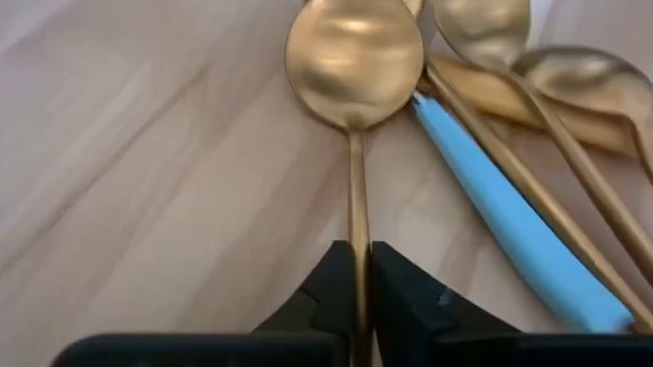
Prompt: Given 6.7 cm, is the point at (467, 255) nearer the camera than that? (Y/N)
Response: N.

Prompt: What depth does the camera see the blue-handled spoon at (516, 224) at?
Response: 10.5 cm.

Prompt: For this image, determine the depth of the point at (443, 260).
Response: 10.8 cm.

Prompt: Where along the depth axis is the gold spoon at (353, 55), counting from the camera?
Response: 12.4 cm.

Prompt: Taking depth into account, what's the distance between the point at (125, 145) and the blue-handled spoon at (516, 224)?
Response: 12.0 cm.

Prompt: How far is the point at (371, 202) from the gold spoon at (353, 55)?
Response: 5.0 cm.

